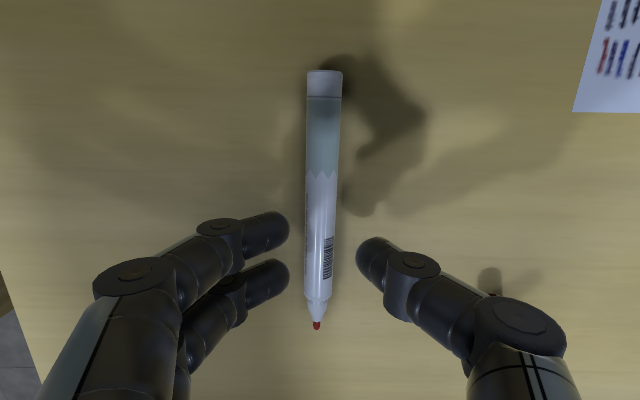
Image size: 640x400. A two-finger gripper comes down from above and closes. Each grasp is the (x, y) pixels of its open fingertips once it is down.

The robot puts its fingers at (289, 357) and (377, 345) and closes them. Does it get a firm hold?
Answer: No

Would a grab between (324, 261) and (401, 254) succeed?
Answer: No

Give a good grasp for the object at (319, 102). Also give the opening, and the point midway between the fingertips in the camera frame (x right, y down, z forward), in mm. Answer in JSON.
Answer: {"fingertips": [[282, 214], [355, 216]], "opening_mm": 37, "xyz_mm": [0, 8, 145]}

